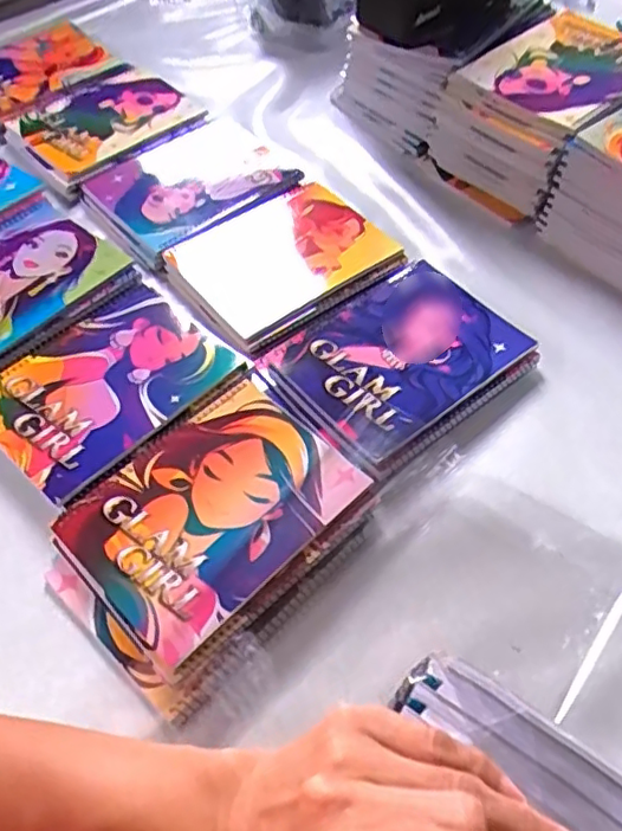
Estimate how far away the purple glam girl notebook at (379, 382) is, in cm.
59.6
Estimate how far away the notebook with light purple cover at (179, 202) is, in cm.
73.5
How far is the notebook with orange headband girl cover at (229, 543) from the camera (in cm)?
50.4
